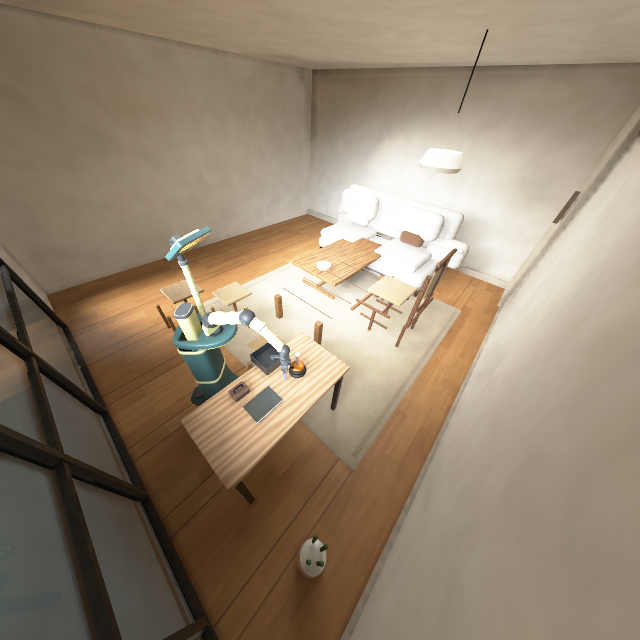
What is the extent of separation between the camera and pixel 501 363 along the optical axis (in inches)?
74.66

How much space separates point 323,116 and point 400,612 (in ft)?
24.33

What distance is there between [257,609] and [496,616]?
169.0 centimetres

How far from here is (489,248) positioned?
173.52 inches

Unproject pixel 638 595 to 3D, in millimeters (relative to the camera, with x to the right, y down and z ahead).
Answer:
(523, 452, 373)

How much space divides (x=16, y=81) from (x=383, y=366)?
17.760ft

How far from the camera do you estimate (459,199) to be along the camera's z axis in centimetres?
434.9

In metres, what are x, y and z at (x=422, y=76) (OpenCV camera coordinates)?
(1.744, -4.143, 3.869)

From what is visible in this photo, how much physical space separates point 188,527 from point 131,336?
246.1cm

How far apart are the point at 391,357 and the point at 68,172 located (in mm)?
5154

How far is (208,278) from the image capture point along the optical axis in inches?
164.54

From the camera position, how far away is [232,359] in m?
2.91

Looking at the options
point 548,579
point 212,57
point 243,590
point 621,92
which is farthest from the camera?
point 212,57

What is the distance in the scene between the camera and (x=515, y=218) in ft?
12.97

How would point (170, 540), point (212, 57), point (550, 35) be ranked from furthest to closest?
1. point (212, 57)
2. point (550, 35)
3. point (170, 540)

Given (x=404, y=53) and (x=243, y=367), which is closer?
(x=243, y=367)

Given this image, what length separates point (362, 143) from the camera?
5018 millimetres

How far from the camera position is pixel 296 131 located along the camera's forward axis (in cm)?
540.3

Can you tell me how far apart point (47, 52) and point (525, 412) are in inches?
222.16

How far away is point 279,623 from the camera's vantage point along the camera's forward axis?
4.767 feet

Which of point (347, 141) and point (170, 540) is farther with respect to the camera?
point (347, 141)

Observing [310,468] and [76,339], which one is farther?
[76,339]

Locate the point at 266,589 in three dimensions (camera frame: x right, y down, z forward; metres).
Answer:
(-0.365, 1.839, 1.551)
